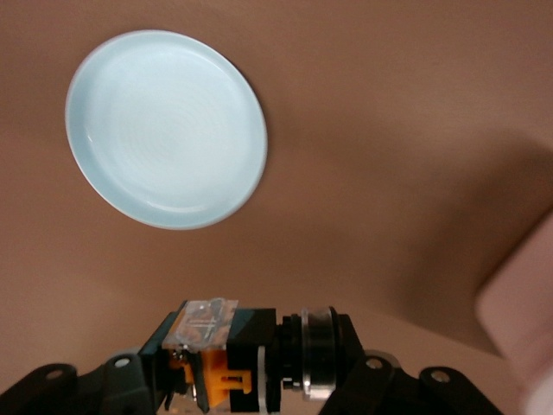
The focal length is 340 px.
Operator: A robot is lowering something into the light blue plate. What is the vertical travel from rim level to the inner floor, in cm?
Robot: 1.7 cm
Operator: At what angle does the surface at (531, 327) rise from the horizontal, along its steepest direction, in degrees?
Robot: 80°
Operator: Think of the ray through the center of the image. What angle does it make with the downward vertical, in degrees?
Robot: 24°
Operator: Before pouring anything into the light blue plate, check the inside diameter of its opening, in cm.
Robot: 17.8 cm
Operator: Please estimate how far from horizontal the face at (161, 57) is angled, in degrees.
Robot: 12°
